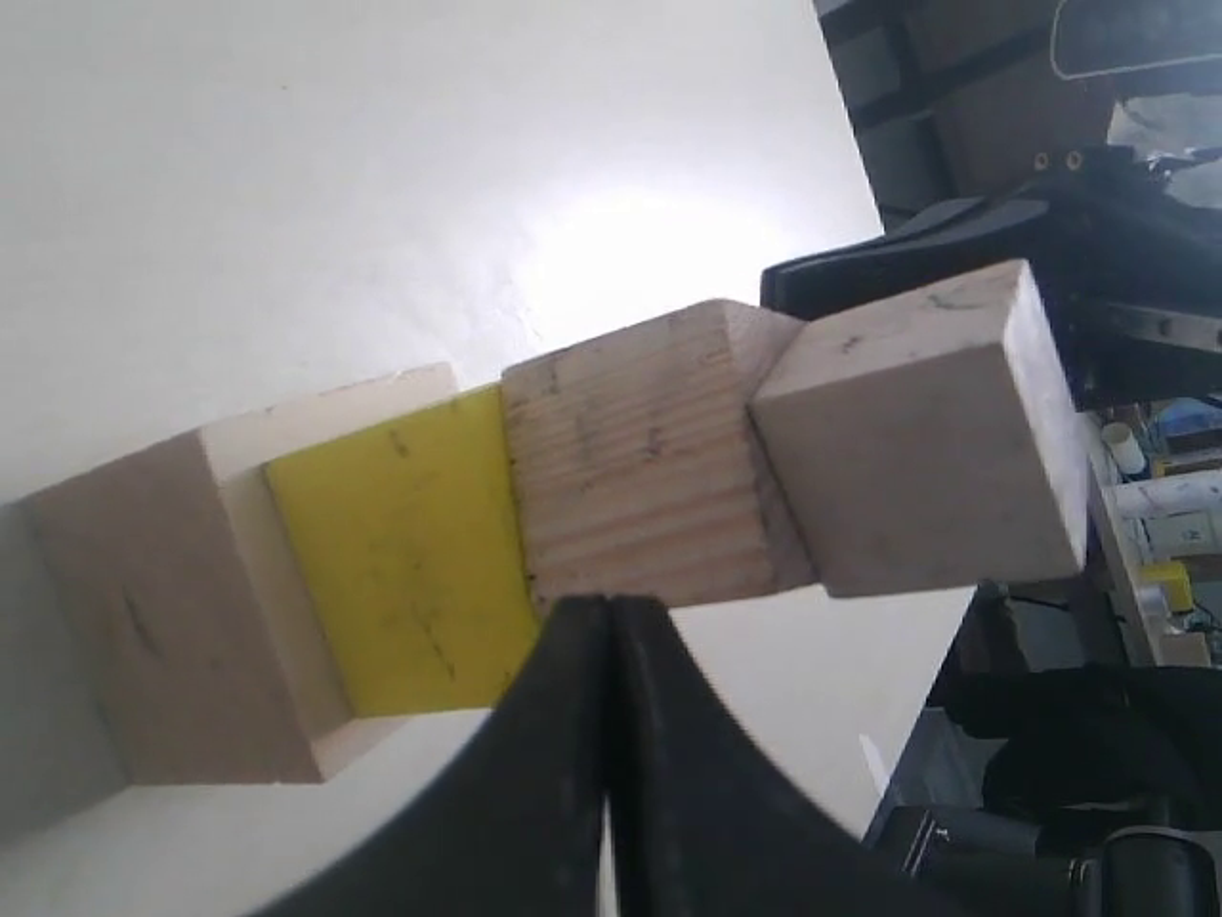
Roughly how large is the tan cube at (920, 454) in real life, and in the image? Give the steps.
Physical size ≈ 4.9 cm
Edge pixels: (788, 495), (1073, 407)
Size in pixels = sqrt((1073 - 788)^2 + (495 - 407)^2) = 298 px
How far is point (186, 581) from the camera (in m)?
0.21
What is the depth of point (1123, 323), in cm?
23.6
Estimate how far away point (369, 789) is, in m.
0.30
